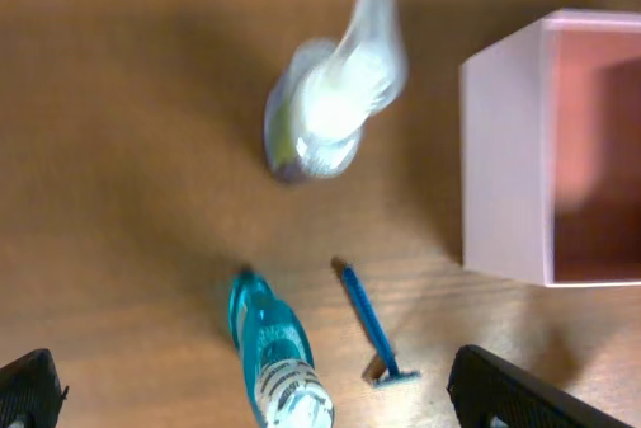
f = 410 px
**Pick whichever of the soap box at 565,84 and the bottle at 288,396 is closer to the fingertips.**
bottle

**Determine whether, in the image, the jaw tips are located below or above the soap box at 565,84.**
below

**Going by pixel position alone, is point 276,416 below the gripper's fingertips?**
yes

